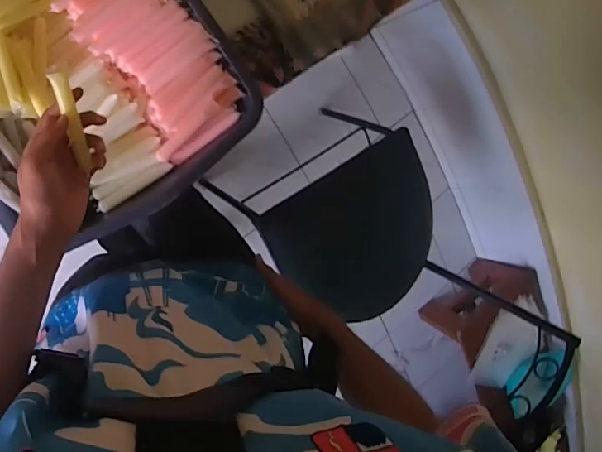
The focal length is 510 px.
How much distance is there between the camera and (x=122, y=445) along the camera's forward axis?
0.851 ft

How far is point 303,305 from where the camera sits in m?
0.670

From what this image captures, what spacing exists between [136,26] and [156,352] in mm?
389

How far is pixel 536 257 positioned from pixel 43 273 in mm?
1656

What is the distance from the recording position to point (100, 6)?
1.760 feet

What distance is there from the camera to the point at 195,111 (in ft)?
1.997

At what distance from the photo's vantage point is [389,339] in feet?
5.908

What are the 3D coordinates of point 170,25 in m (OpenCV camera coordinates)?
(-0.150, -0.242, 0.568)

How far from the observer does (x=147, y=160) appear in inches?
24.15

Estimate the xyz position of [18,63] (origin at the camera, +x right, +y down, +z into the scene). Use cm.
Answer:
(-34.8, -20.6, 54.5)

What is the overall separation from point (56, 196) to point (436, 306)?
153.4 cm

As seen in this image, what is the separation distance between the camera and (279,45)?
77.3cm

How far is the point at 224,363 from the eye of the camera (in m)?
0.414

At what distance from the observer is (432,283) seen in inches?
71.95

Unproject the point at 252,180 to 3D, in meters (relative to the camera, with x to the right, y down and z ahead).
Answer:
(-0.134, -0.127, 1.409)
